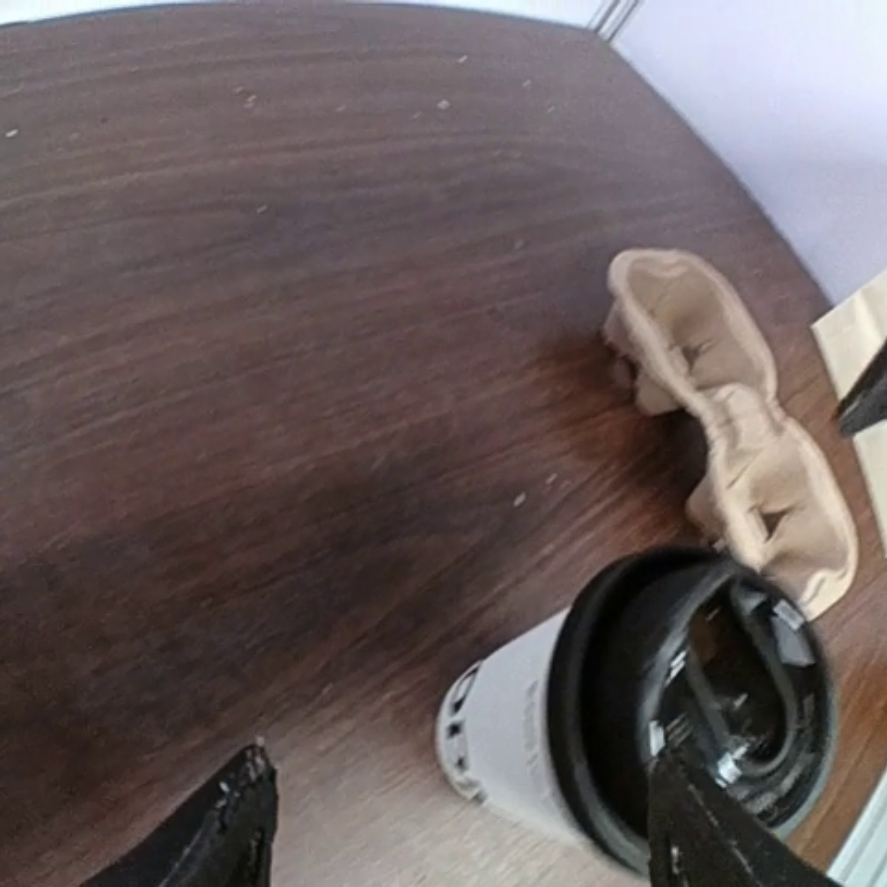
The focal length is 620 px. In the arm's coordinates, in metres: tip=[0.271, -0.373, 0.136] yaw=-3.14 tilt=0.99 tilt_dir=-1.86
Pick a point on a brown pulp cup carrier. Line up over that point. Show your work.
Brown pulp cup carrier: pixel (767, 498)
Spot straight below the gripper: (319, 773)
Gap right in the picture ≈ 0.236 m
Gap up in the picture ≈ 0.145 m
Picture right, in the arm's axes = (cos(yaw), sin(yaw)) = (cos(-3.14), sin(-3.14)) = (-1.000, -0.002)
Picture up, in the arm's axes = (-sin(yaw), cos(yaw)) = (0.002, -1.000)
Move = gap right × picture right + gap up × picture up = 0.236 × (-1.000, -0.002) + 0.145 × (0.002, -1.000) = (-0.236, -0.145) m
Goal = tip + move = (0.271, -0.373) + (-0.236, -0.145) = (0.035, -0.518) m
Distance to move = √((-0.236)² + (-0.145)²) = 0.277 m
Lined up already (within 0.02 m)? 0.277 ≥ 0.02, so no
